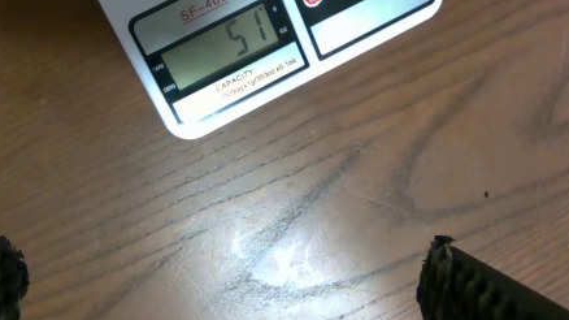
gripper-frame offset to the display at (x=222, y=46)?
Left by 0.2 cm, up by 1.8 cm, forward by 11.5 cm.
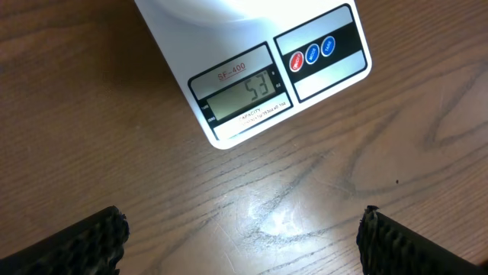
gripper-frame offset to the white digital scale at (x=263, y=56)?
Right by 1.3 cm, up by 4.5 cm, forward by 12.5 cm.
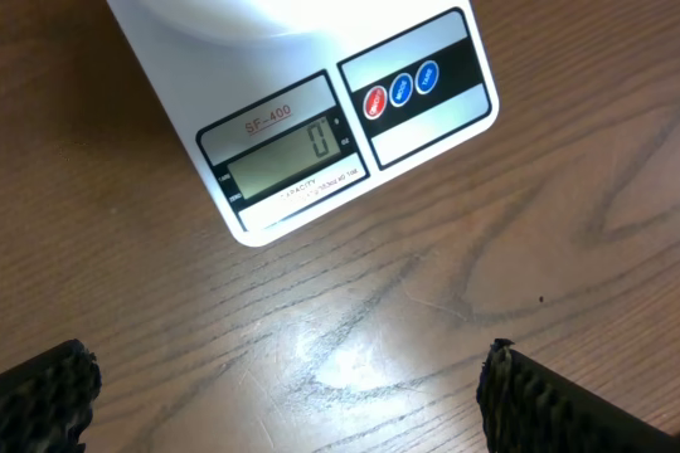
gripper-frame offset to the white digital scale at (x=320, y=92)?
Right by 1.3 cm, up by 4.5 cm, forward by 12.7 cm.
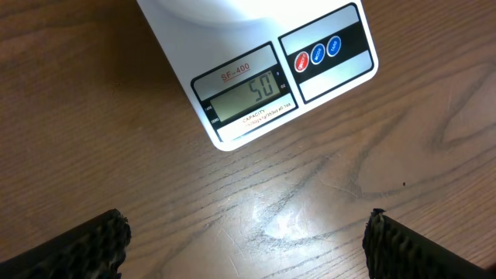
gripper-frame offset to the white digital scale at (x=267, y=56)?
Right by 1.3 cm, up by 4.5 cm, forward by 12.5 cm.
